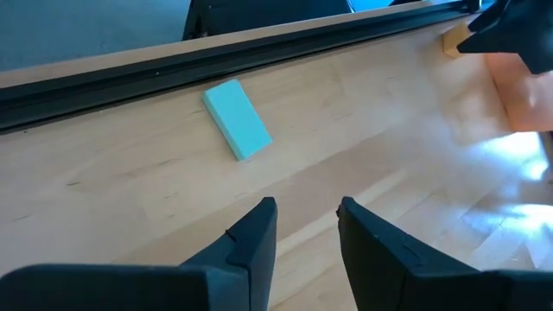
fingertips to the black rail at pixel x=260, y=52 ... Left by 0.027 m, then up by 0.059 m, then forward by 0.160 m.
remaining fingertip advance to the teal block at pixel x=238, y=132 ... 0.121 m.
